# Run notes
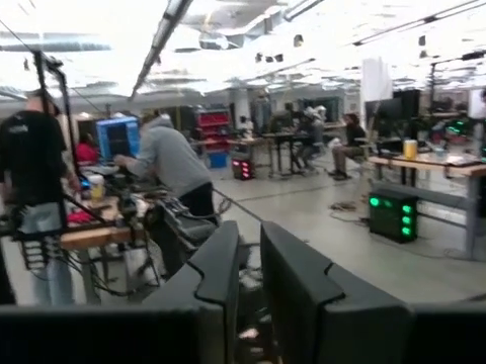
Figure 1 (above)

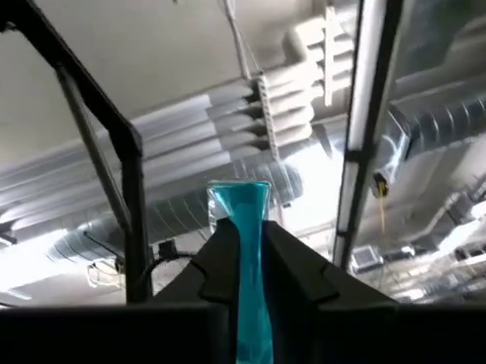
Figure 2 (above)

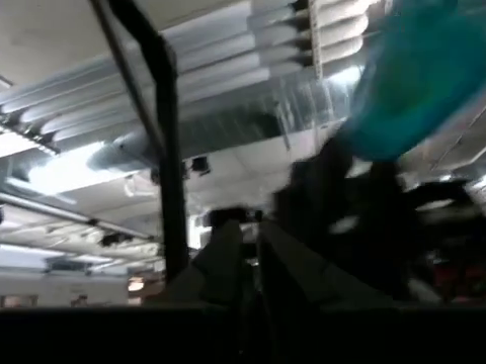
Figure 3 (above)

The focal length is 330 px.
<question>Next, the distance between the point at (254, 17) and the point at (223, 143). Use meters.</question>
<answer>1.27 m.</answer>
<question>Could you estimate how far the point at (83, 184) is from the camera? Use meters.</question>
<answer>3.08 m.</answer>
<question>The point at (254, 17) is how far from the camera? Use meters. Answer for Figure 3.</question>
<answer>1.60 m.</answer>
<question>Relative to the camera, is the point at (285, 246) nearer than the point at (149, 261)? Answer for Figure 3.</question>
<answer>Yes.</answer>
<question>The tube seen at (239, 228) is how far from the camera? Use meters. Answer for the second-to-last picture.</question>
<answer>0.10 m.</answer>
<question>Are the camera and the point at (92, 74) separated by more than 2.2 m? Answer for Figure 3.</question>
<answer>No.</answer>
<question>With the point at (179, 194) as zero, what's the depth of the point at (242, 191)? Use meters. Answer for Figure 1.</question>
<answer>3.64 m.</answer>
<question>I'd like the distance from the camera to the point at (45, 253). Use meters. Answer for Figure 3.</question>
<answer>5.82 m.</answer>
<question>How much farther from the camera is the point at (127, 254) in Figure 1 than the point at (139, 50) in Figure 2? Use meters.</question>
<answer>1.13 m.</answer>
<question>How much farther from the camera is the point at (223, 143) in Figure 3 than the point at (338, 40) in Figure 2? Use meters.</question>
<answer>0.76 m.</answer>
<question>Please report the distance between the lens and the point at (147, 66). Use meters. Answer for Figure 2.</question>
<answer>2.03 m.</answer>
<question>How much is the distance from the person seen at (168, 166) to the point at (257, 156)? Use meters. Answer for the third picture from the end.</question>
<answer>4.27 m.</answer>
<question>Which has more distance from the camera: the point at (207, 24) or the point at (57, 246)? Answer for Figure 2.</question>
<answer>The point at (57, 246).</answer>
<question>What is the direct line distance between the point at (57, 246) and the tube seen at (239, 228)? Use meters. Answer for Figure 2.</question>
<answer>2.98 m.</answer>
